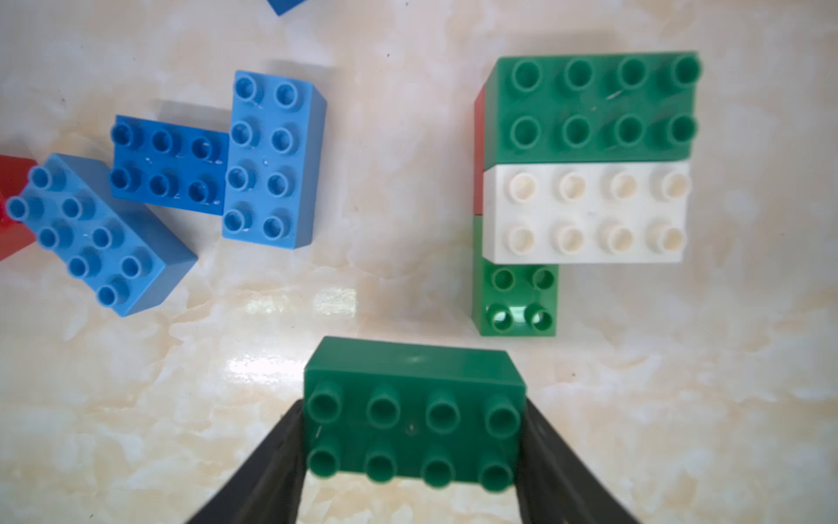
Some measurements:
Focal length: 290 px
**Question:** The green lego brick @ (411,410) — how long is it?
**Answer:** 0.059 m

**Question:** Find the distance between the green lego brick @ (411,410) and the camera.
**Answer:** 0.081 m

